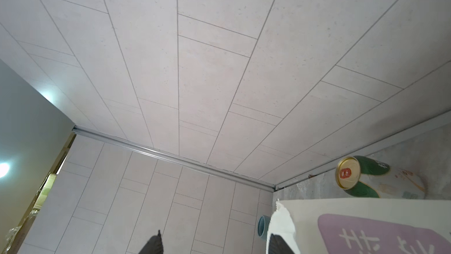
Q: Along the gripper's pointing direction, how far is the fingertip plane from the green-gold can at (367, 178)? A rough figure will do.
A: 0.18 m.
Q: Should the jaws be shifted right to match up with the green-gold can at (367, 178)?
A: Yes.
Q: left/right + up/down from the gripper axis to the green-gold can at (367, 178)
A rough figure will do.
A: Right 0.24 m and down 0.11 m.
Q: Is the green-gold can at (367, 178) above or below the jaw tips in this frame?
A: Above.
